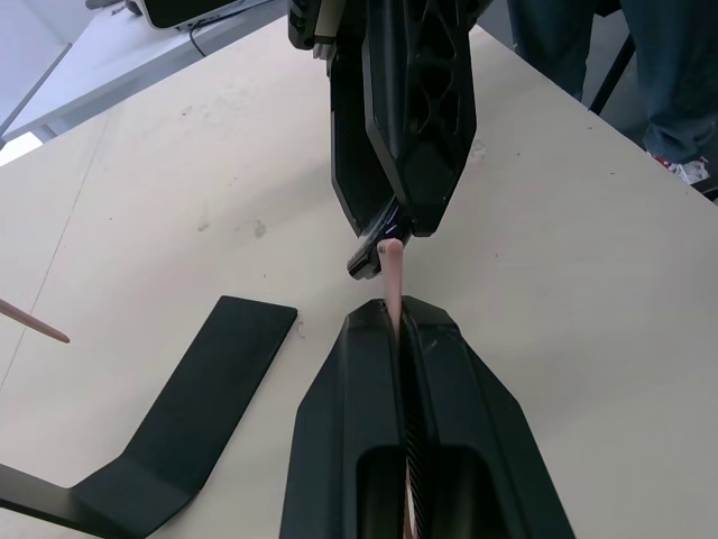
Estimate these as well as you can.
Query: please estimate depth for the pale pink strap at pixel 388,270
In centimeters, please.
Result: 9 centimeters
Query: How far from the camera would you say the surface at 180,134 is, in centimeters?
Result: 46 centimeters
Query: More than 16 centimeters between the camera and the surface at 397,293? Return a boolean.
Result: False
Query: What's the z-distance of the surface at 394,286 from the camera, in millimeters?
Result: 91 millimeters
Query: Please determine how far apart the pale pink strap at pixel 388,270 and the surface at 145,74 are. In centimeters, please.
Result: 88 centimeters
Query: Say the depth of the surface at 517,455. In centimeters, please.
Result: 6 centimeters
